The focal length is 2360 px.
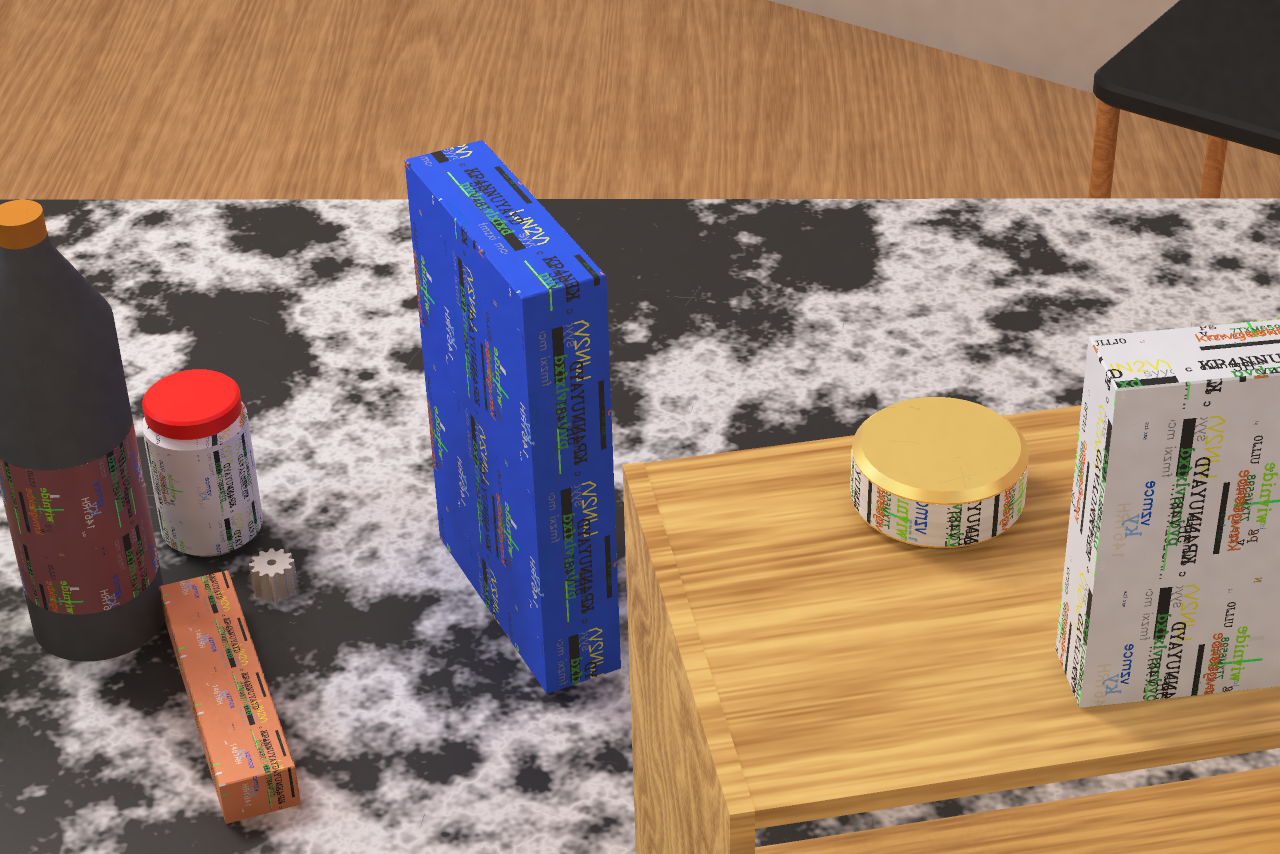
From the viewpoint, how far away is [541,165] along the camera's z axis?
368.4 cm

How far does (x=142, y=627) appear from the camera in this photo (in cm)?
153.3

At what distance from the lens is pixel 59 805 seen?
1.422 metres

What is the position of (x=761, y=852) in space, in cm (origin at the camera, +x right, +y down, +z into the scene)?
(7.0, 24.6, 136.3)

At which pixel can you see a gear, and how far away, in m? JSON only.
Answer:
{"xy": [273, 575], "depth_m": 1.559}

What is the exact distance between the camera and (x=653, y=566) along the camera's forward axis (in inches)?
44.18

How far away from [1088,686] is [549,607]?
49.3 centimetres

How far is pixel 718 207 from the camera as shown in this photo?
1973mm

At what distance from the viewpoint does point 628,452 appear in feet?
5.569

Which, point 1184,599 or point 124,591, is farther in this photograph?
point 124,591

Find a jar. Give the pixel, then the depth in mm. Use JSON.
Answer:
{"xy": [201, 462], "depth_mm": 1558}

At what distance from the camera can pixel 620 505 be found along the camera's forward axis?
1647 mm

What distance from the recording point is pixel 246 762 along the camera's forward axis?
1402mm

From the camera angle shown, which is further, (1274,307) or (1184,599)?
(1274,307)

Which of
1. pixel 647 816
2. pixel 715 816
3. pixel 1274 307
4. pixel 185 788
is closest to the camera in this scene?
pixel 715 816

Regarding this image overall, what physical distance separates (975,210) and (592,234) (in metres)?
0.319

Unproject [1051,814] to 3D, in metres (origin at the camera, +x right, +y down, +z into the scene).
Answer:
(0.241, 0.227, 1.382)

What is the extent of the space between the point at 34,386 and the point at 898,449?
21.76 inches

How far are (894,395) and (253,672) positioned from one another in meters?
0.542
